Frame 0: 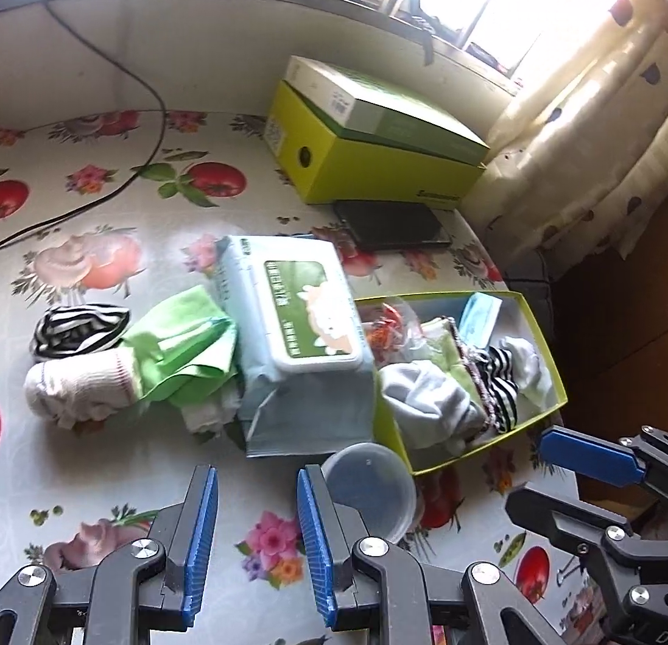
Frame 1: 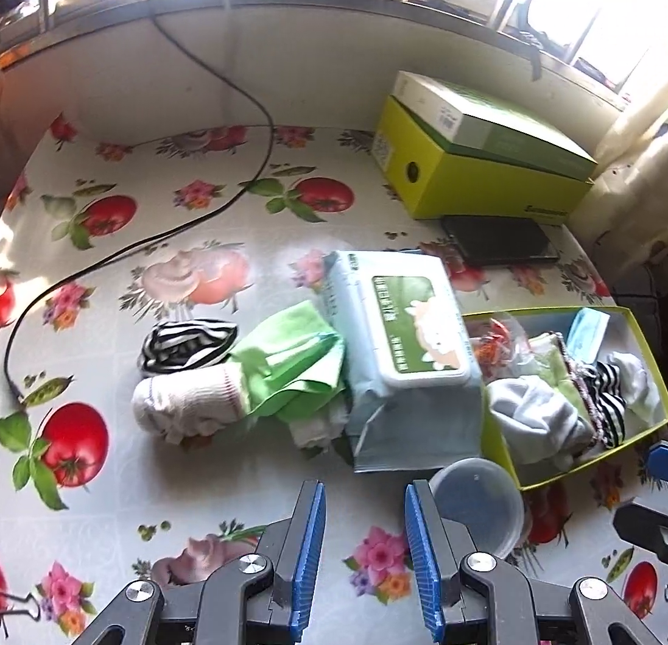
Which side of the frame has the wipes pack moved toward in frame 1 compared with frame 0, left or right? right
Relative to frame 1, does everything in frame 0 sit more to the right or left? left
